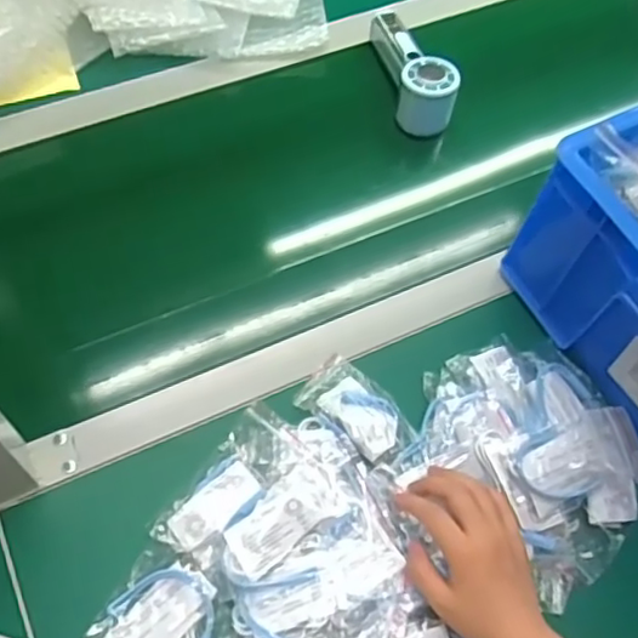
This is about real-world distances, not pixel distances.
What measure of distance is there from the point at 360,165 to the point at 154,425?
0.53m

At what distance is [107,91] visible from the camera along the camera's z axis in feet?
2.46

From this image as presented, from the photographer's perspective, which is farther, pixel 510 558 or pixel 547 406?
pixel 547 406

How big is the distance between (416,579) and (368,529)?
0.05 meters

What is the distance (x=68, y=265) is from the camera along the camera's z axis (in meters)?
1.01

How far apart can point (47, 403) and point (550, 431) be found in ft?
2.40

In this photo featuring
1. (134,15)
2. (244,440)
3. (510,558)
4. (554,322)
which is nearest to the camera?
(510,558)

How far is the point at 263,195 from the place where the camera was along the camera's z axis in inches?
40.28

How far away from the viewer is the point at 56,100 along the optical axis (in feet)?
2.42

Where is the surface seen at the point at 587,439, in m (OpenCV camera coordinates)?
(0.204, 0.092, 0.550)

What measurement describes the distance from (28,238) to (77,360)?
0.621 feet

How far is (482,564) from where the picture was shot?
0.50 m

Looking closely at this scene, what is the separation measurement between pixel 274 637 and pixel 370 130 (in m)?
0.67

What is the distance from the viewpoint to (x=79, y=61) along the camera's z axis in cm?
74.9

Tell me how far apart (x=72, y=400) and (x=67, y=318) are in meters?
0.12

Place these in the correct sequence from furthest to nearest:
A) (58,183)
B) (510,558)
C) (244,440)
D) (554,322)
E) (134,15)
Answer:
(58,183), (134,15), (554,322), (244,440), (510,558)

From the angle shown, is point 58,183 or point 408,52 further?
point 58,183

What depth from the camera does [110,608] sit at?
0.50 meters

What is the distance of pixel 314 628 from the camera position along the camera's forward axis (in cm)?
48.6

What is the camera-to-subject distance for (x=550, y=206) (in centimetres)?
56.9

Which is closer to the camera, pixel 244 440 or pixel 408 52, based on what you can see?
pixel 244 440

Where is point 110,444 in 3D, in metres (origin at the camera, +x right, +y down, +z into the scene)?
(-0.167, 0.101, 0.565)

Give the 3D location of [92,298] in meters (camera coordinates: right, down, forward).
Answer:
(-0.332, -0.029, 1.030)
